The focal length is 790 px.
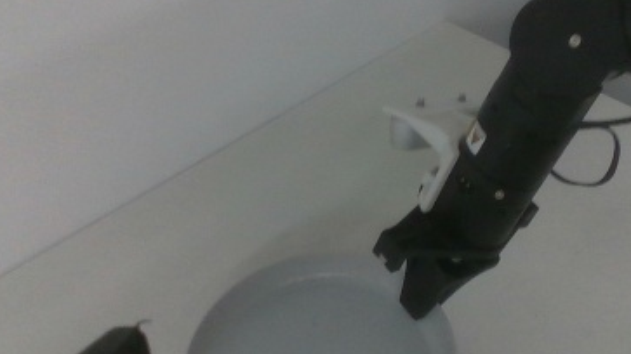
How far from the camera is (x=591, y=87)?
40.2 cm

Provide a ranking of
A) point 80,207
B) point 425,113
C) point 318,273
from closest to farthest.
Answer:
1. point 425,113
2. point 318,273
3. point 80,207

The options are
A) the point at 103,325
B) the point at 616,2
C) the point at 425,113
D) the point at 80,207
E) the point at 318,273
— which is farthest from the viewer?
the point at 80,207

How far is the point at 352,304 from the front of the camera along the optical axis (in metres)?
0.59

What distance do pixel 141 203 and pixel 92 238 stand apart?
0.06 metres

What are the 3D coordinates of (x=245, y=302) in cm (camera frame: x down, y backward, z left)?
(9.5, -59.7, 5.2)

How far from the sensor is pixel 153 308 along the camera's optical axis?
2.219 ft

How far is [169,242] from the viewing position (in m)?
0.73

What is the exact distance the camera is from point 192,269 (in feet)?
2.31

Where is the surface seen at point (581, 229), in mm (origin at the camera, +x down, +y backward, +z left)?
(47, -681, -234)

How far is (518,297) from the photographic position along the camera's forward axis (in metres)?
0.63

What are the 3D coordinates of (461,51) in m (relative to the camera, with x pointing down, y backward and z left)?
(-0.148, -0.912, -0.171)

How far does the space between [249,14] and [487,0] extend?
402 mm

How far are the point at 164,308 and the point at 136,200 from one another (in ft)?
0.45

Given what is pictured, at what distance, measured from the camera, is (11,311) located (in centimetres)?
67.9

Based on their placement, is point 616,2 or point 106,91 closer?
point 616,2

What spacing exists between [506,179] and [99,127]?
0.38 m

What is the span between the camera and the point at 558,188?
723 millimetres

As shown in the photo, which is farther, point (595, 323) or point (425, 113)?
point (595, 323)

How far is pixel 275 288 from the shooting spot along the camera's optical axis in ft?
1.99

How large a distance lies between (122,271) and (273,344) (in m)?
0.20

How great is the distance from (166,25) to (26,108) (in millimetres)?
134

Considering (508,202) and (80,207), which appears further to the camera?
(80,207)
